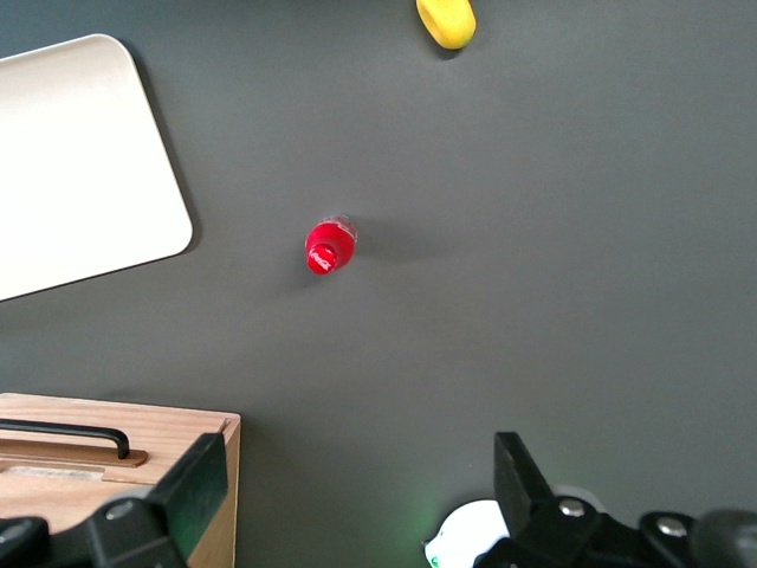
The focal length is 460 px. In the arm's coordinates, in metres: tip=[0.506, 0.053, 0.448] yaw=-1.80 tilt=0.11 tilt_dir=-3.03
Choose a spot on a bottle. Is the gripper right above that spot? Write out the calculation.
Bottle: at (329, 243)
Spot straight below the gripper: (365, 246)
Offset right in the picture ≈ -0.034 m
Offset up in the picture ≈ 0.025 m
Picture right, in the arm's axes = (cos(yaw), sin(yaw)) = (cos(-1.80), sin(-1.80)) = (-0.227, -0.974)
Picture up, in the arm's axes = (-sin(yaw), cos(yaw)) = (0.974, -0.227)
Move = offset right × picture right + offset up × picture up = -0.034 × (-0.227, -0.974) + 0.025 × (0.974, -0.227) = (0.032, 0.027) m
Target = tip + move = (0.506, 0.053) + (0.032, 0.027) = (0.538, 0.080) m
Length of the move = √(0.032² + 0.027²) = 0.042 m
Lined up (within 0.02 m)? 0.042 ≥ 0.02, so no
